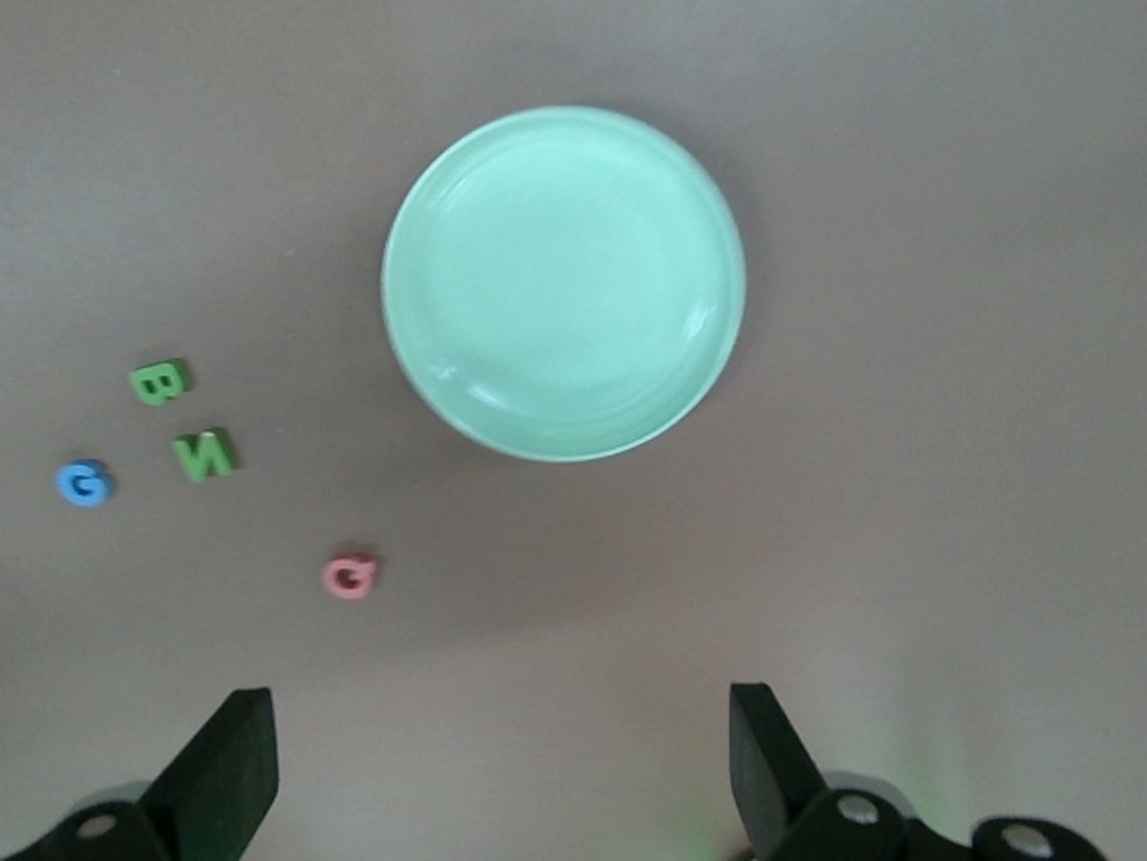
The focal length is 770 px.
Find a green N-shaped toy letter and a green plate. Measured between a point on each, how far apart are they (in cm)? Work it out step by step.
Green N-shaped toy letter: at (205, 454), depth ~ 49.8 cm
Green plate: at (563, 285), depth ~ 44.5 cm
Offset in the image plane ~ 25.3 cm
Depth offset = 49.8 - 44.5 = 5.3 cm
Total distance = sqrt(offset in the image plane**2 + depth offset**2) = sqrt(25.3**2 + 5.3**2) = 25.8 cm
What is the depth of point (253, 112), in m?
0.423
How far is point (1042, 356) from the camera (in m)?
0.450
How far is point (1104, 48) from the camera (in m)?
0.388
